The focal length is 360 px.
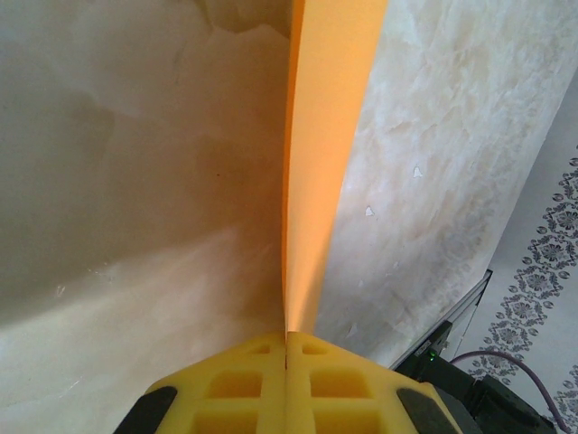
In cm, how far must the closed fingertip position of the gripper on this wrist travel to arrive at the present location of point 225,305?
4.9

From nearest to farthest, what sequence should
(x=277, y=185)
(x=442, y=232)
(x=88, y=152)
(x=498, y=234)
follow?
(x=88, y=152), (x=277, y=185), (x=442, y=232), (x=498, y=234)

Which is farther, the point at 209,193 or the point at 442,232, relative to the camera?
the point at 442,232

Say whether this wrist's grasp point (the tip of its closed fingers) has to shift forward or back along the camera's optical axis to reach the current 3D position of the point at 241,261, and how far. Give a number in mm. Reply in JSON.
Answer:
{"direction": "forward", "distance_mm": 40}

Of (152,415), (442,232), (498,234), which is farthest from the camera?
(498,234)

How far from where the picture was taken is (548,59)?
353mm

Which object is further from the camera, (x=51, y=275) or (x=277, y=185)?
(x=277, y=185)

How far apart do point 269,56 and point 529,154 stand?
50.4cm

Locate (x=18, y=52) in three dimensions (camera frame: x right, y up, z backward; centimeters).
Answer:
(-4.9, 3.1, -6.5)

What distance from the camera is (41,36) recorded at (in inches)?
2.62

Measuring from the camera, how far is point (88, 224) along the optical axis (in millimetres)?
87

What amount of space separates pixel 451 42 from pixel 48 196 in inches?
7.90

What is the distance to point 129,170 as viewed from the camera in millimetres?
89

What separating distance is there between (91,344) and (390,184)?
0.163 m

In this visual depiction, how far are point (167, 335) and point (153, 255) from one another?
34 mm

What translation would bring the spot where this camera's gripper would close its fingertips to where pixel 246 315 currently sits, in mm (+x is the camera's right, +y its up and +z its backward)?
(-16, -6, -56)

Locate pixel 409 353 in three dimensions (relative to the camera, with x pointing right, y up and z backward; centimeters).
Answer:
(14.7, -15.5, -41.1)

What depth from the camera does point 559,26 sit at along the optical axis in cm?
33.3

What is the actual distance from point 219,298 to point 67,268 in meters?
0.057

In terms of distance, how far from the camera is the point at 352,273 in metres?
0.211

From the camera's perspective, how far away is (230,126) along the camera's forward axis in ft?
0.348

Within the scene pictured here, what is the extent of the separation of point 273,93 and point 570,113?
0.635m

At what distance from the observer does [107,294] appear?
0.322ft

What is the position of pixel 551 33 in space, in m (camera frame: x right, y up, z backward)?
(0.246, 0.170, -0.322)

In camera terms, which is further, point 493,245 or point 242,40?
point 493,245

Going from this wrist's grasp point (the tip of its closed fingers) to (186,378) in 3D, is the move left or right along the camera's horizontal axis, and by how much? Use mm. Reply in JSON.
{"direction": "left", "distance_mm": 19}

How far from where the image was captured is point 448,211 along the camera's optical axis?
0.998 ft
